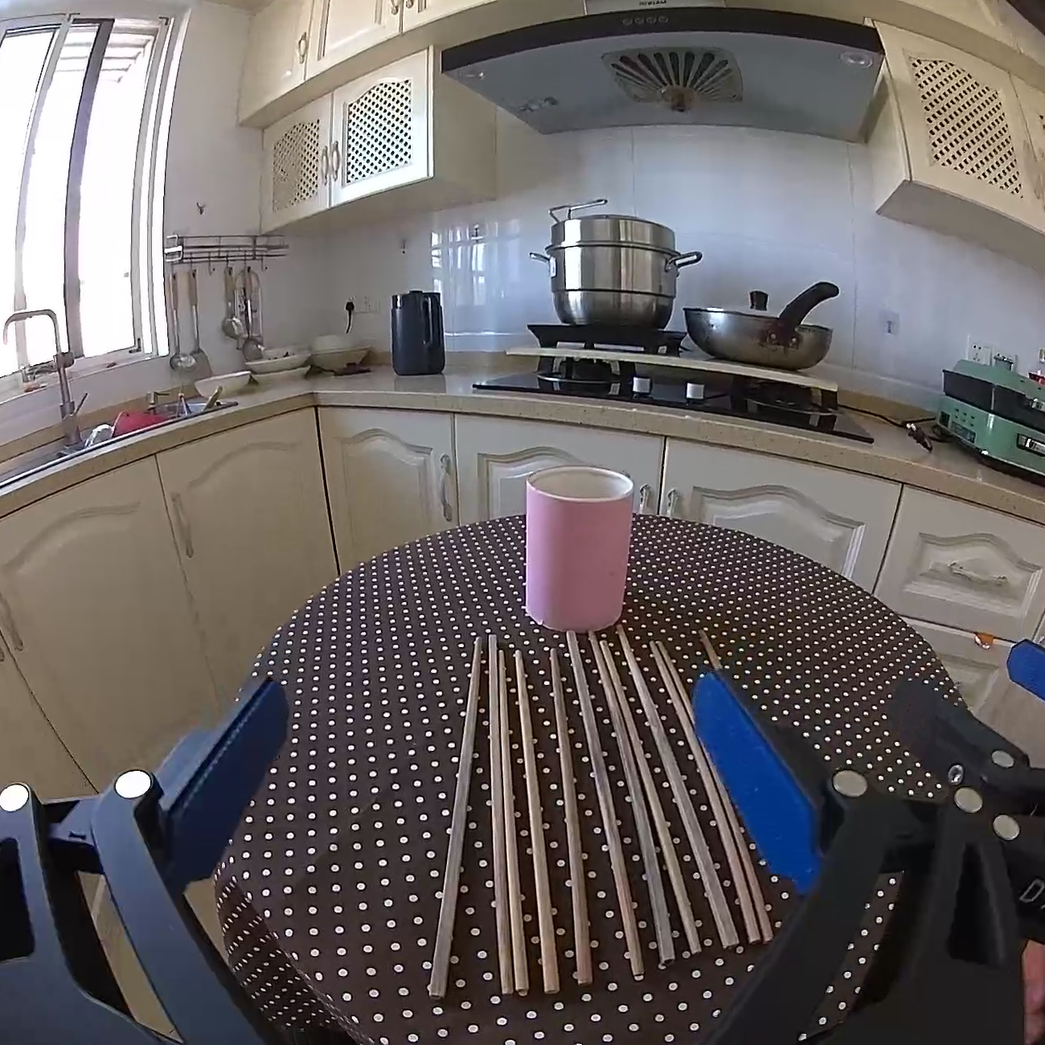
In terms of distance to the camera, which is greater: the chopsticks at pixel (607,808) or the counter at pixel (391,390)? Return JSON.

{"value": "counter"}

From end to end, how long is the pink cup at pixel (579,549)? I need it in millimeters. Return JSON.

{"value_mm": 136}

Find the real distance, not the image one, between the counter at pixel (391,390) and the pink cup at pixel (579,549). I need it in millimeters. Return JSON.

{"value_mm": 811}

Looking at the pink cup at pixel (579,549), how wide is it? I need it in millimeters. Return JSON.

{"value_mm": 78}

